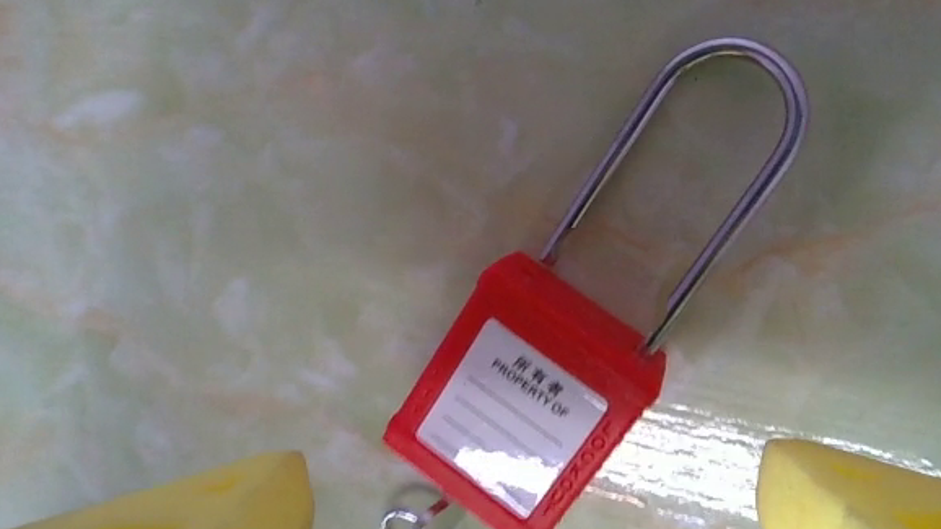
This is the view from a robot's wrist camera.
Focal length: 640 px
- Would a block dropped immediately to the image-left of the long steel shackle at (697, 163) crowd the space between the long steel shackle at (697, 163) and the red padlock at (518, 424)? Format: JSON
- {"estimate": "yes"}
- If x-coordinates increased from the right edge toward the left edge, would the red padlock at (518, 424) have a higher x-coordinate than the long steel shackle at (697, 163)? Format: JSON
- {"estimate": "yes"}
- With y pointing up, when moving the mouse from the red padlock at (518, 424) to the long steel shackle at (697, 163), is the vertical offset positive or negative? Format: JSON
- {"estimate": "positive"}
